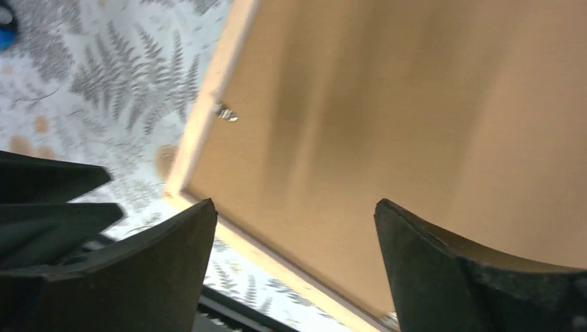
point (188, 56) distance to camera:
10 inches
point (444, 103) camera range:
8 inches
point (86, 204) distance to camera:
7 inches
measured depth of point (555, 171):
8 inches
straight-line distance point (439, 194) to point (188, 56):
9 inches
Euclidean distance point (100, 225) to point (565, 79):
12 inches
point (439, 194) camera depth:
9 inches
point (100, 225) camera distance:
7 inches
